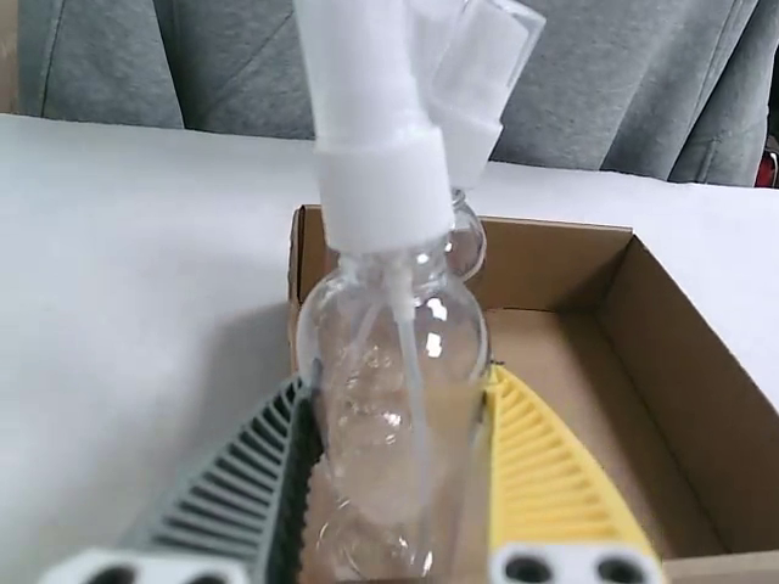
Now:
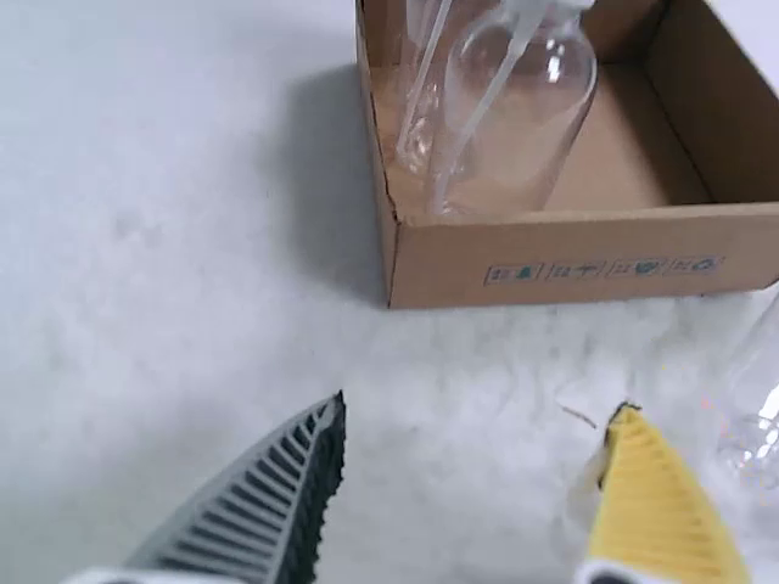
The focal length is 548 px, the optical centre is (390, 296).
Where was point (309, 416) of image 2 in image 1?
on the gripper
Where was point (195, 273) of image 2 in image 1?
out of view
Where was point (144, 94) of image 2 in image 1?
[35, 405]
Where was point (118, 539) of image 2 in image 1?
out of view
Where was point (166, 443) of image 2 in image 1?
out of view
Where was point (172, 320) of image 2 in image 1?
out of view
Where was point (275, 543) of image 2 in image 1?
on the gripper
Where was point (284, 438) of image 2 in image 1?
on the gripper
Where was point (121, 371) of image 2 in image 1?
out of view
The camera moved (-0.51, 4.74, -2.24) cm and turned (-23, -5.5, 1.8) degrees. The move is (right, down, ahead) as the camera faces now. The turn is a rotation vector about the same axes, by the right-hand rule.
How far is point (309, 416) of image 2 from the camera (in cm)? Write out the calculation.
In image 1: it moves with the camera, so can't triangulate
Depth ≈ 11.4 cm
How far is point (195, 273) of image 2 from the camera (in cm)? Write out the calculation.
In image 1: out of view, so can't triangulate
Depth ≈ 19.9 cm
